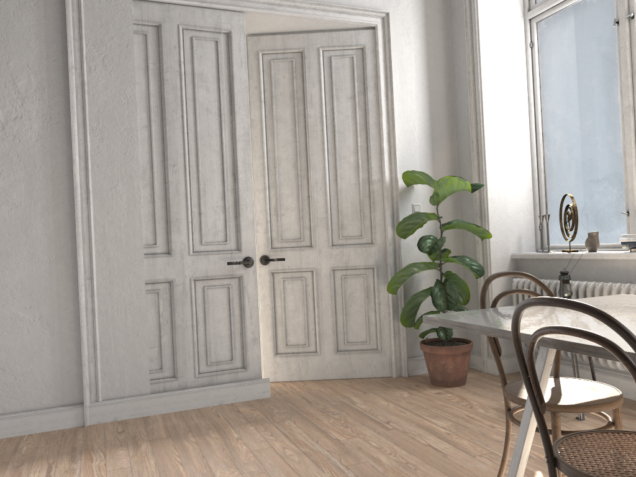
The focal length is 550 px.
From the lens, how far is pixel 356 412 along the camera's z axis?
11.6 feet

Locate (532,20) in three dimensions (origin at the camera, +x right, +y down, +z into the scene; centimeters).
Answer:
(174, -181, 448)

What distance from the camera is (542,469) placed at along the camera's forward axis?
99.5 inches

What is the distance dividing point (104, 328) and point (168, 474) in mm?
1281

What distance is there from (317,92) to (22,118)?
214 centimetres

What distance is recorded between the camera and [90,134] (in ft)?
11.8

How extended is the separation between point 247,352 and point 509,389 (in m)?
2.16

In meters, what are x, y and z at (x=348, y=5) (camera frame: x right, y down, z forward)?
(0.24, -1.87, 4.34)

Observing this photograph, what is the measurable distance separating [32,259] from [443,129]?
326cm

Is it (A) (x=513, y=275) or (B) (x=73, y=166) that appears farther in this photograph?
(B) (x=73, y=166)

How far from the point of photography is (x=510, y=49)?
4.46 metres

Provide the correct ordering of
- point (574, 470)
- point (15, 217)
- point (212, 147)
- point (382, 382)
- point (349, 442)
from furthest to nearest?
point (382, 382) > point (212, 147) > point (15, 217) > point (349, 442) > point (574, 470)

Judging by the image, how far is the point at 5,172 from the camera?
3.42 m

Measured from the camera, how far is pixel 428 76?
15.1ft

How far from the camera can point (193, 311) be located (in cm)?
385

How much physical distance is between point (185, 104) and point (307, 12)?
120cm

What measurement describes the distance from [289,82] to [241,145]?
2.65ft

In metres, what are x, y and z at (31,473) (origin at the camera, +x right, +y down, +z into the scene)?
(-1.44, 1.16, 2.78)

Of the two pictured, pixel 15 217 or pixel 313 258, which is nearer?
pixel 15 217

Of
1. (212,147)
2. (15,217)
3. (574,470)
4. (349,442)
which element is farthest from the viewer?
(212,147)

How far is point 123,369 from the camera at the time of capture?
12.0ft

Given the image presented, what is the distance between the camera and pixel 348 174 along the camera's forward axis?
175 inches

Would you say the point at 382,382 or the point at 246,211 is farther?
the point at 382,382
